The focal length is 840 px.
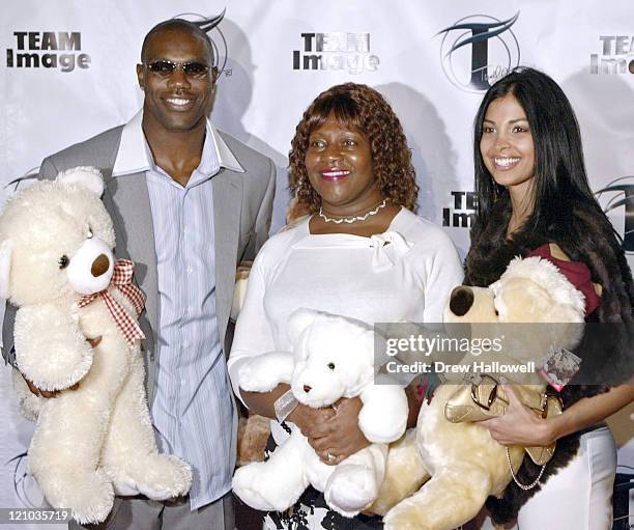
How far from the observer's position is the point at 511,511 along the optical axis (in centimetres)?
197

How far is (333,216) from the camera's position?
220cm

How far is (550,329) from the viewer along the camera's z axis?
1740 millimetres

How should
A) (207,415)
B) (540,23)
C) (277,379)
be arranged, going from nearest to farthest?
(277,379), (207,415), (540,23)

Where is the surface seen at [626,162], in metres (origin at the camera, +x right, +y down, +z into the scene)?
(1.02, -0.34, 2.78)

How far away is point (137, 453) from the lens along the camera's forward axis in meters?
2.16

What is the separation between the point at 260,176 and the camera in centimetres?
246

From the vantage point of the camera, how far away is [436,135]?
283 cm

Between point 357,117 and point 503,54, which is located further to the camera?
point 503,54

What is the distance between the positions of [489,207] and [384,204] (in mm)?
285

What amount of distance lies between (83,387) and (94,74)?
126cm

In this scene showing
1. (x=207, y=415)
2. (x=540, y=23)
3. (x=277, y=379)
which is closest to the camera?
(x=277, y=379)

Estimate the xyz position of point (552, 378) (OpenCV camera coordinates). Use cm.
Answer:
(51, 25, 182)

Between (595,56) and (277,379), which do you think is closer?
(277,379)

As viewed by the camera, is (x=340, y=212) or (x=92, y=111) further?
(x=92, y=111)

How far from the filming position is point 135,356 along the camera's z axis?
2168 millimetres

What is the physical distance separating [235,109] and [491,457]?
5.04ft

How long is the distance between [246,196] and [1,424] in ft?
4.24

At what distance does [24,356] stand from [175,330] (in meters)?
0.45

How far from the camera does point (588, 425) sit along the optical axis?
1943mm

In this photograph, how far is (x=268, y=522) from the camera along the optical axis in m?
2.16

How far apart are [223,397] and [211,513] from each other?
0.33 meters

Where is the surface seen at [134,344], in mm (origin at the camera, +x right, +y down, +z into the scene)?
(-465, 203, 2131)
